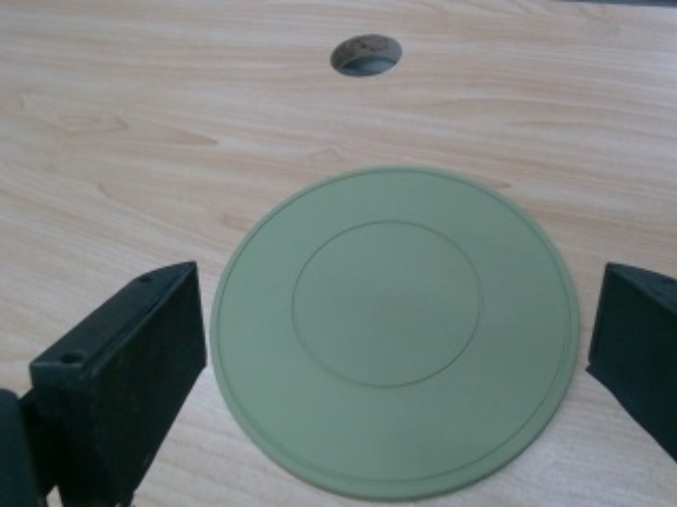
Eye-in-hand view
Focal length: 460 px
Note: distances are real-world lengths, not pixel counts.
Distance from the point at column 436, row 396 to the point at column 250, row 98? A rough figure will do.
about 229 mm
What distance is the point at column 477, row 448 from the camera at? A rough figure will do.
about 164 mm
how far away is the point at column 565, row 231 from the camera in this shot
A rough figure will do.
about 213 mm
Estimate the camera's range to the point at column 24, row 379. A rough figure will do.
about 216 mm
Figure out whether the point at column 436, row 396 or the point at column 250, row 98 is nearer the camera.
the point at column 436, row 396
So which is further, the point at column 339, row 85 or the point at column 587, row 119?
the point at column 339, row 85
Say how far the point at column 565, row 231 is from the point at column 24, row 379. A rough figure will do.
about 261 mm
